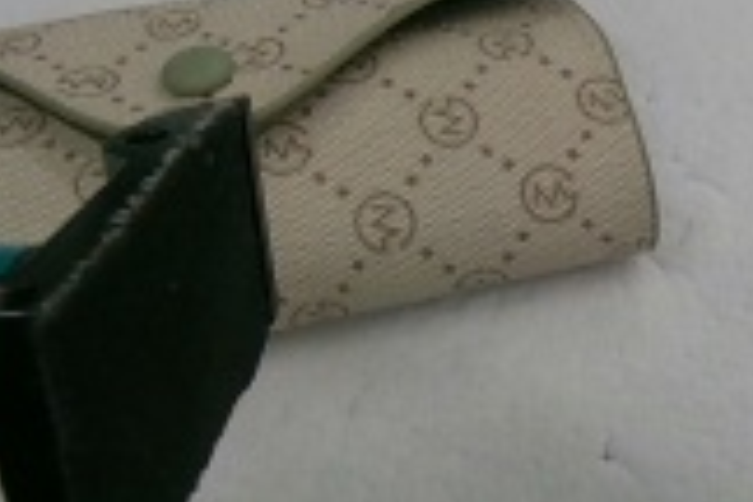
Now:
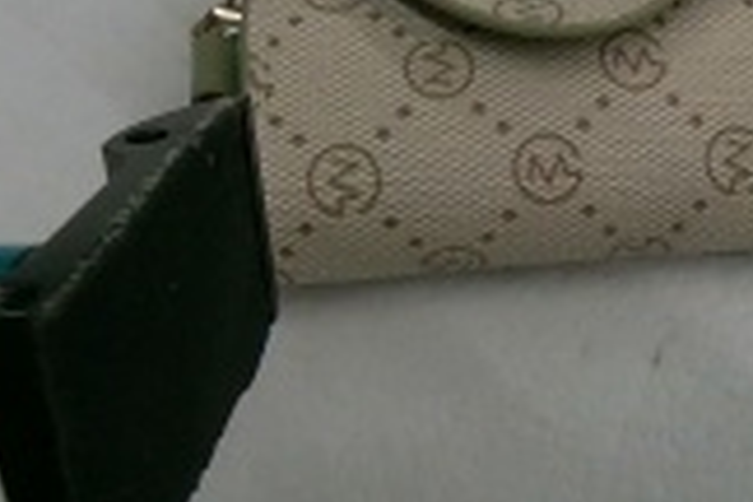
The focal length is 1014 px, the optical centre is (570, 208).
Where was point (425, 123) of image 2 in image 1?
hidden
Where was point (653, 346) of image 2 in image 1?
[347, 398]
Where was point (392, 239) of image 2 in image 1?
hidden
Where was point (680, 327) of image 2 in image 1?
[373, 377]
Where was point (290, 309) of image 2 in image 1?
hidden
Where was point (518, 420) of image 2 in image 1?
[220, 483]
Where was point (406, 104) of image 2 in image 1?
hidden
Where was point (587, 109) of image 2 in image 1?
hidden
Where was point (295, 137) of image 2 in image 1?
out of view
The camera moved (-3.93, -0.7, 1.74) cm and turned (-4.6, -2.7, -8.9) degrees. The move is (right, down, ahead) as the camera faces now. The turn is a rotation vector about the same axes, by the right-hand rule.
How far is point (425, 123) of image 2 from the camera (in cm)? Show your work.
Same point in image 1: hidden, so can't triangulate
Depth by eye: about 12.1 cm
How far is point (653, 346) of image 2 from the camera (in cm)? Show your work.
Same point in image 1: (347, 398)
Lens distortion: small
Corrected for the turn = (347, 398) rotated by (4.6, 2.7, 8.9) degrees = (379, 281)
Shift in x = 379 - 653 = -274 px
Pixels from centre = 379 - 570 = -191 px
Depth = (focal length * move right - pixels from centre * move ahead) / shift = (1014 * (-3.93) - (-191) * 1.74) / (-274) = (-3985.02 - (-332.34)) / (-274) = -3652.68 / (-274) = 13.3 cm
